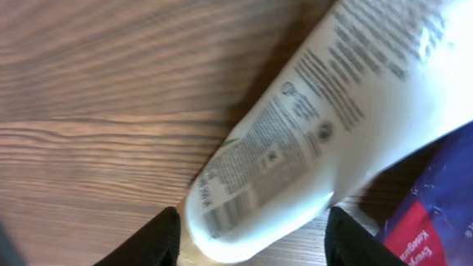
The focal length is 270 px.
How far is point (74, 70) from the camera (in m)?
0.17
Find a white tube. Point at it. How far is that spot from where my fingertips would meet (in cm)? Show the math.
Where the fingertips would meet: at (245, 222), depth ~ 9.5 cm
White tube: at (395, 73), depth ~ 8.4 cm
Ahead = object depth - fingertip depth = 8.4 - 9.5 = -1.1 cm
Right of the fingertips ~ 4.7 cm
Down from the fingertips ~ -5.0 cm
Straight-line distance = sqrt(ahead**2 + right**2 + down**2) = sqrt((-1.1)**2 + 4.7**2 + (-5.0)**2) = 6.9 cm
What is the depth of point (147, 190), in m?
0.19
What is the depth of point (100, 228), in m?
0.23
